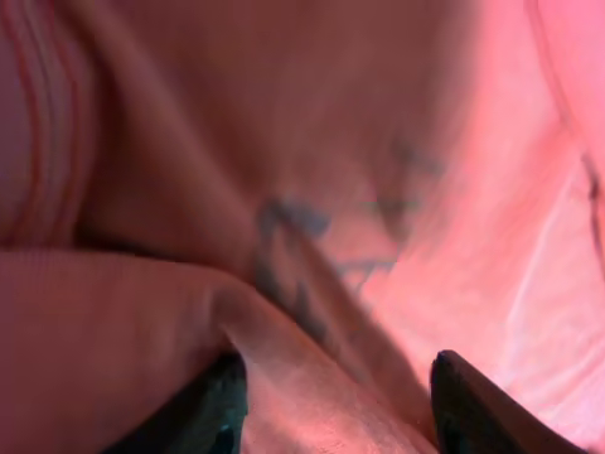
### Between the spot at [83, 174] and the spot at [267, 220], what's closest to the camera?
The spot at [83, 174] is nearer.

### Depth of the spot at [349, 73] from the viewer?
Around 98 millimetres.

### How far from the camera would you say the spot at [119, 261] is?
It's 86 millimetres away.

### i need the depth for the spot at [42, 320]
Roughly 79 millimetres from the viewpoint.

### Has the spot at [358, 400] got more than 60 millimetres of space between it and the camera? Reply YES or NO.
YES

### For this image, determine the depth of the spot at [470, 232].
Approximately 133 millimetres.

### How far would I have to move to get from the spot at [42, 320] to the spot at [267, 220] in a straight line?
Around 50 millimetres.

